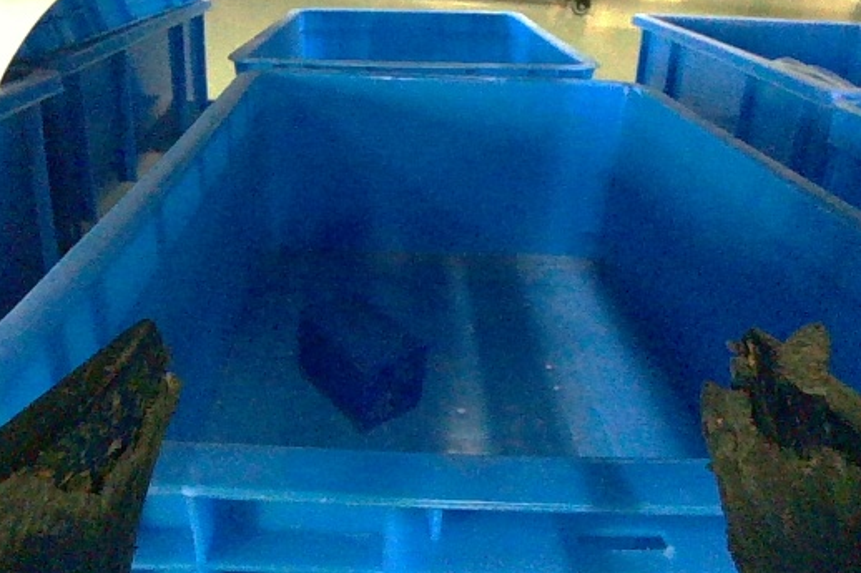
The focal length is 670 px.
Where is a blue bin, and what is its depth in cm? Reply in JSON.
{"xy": [354, 40], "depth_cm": 96.3}
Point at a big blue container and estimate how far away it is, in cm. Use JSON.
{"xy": [765, 78], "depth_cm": 61.2}
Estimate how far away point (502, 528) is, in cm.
14.9
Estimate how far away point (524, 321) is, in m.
0.497
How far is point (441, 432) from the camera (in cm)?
39.4
